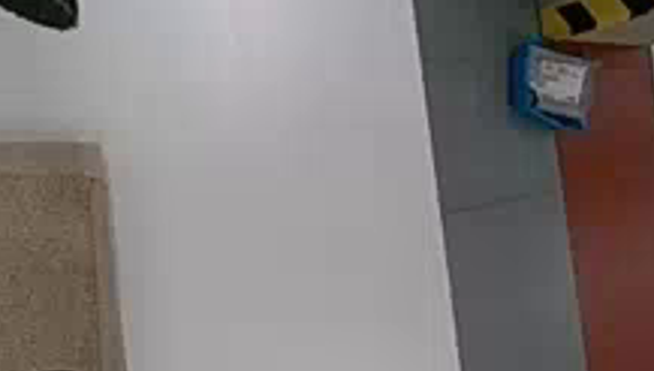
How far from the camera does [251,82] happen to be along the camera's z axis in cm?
37.5

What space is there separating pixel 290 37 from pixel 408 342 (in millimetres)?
213

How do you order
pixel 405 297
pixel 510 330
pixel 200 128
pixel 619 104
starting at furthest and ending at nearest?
pixel 619 104 > pixel 510 330 > pixel 405 297 > pixel 200 128

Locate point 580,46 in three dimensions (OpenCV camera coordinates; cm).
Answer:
(88.5, -48.4, 227.1)

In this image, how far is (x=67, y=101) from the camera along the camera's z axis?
1.007 ft

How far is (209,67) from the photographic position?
14.10 inches

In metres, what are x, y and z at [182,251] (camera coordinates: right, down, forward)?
(-0.074, 0.034, 0.338)

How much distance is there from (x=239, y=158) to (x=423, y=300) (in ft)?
0.563

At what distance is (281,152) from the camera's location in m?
0.384

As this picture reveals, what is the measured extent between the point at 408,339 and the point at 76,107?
25.6 cm

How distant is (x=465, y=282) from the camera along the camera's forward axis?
1.728m

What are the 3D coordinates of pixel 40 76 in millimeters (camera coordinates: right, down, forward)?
(-131, -49, 300)

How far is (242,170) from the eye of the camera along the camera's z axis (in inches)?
14.40

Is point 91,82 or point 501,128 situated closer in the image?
point 91,82

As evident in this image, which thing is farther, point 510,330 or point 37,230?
point 510,330

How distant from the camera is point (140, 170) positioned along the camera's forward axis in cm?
32.7

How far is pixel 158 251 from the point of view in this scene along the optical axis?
1.079 ft

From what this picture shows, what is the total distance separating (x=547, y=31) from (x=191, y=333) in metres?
2.003

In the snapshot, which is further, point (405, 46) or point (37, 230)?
point (405, 46)

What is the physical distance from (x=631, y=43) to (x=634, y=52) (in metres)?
0.127

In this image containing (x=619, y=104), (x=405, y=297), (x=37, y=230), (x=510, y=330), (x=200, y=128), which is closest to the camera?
(x=37, y=230)

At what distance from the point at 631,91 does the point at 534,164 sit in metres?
0.790

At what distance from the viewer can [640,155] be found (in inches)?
98.69
